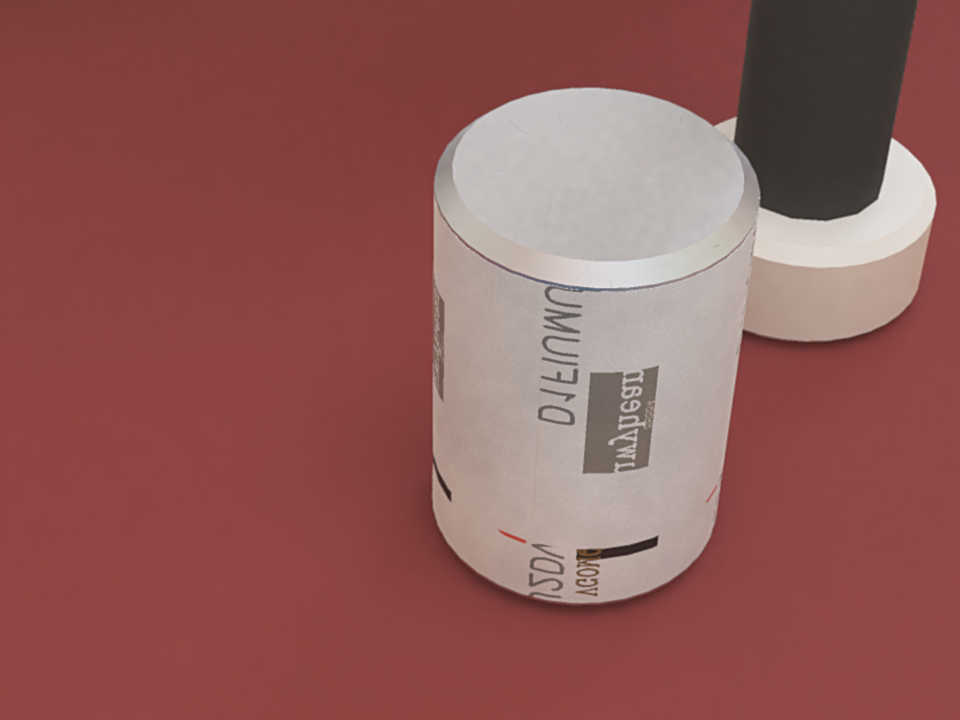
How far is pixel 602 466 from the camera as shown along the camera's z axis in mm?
462

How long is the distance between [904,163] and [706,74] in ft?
0.373

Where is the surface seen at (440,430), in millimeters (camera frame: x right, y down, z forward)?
(-10, 17, 489)

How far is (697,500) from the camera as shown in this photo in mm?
488

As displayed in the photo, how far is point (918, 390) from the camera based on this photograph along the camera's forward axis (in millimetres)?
562

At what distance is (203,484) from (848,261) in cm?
18.7

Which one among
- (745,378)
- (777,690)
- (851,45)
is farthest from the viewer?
(745,378)

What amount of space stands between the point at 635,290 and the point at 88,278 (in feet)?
0.728

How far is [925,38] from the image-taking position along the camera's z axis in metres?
0.699

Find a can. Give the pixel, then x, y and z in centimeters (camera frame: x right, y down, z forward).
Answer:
[586, 340], at (2.3, -0.4, 43.7)

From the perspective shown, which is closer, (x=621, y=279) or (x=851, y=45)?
(x=621, y=279)

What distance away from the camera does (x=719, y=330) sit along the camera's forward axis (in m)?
0.451

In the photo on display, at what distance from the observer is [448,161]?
0.455 meters

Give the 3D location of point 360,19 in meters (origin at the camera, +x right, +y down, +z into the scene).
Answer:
(-0.042, -0.120, 0.701)

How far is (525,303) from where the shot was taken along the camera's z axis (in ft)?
1.426

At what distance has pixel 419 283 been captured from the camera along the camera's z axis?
593mm

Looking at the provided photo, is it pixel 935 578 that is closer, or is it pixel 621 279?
pixel 621 279

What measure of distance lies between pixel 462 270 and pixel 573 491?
0.203 ft
